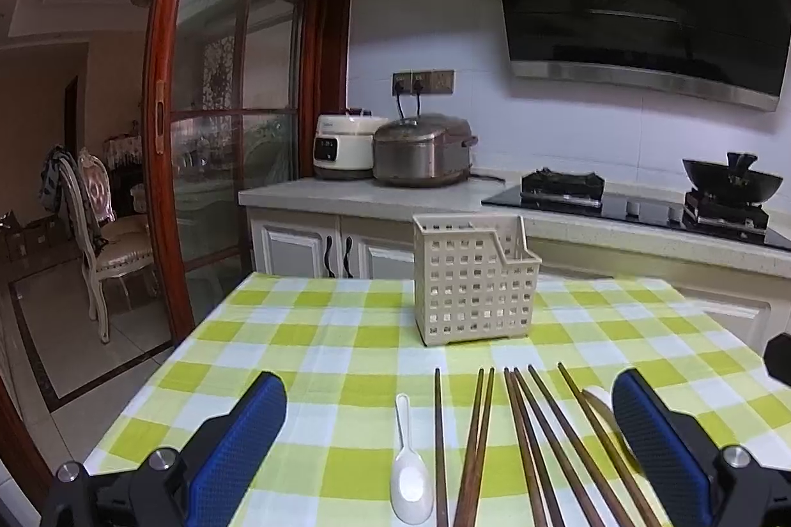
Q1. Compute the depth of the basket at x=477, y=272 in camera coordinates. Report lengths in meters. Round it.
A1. ~0.46 m

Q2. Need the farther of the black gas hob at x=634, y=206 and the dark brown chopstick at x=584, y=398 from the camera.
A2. the black gas hob

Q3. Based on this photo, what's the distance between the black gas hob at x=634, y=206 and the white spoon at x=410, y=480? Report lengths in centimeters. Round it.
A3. ~75 cm

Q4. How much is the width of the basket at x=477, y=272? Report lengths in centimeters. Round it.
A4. ~15 cm

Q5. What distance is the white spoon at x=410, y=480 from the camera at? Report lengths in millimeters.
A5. ~260 mm

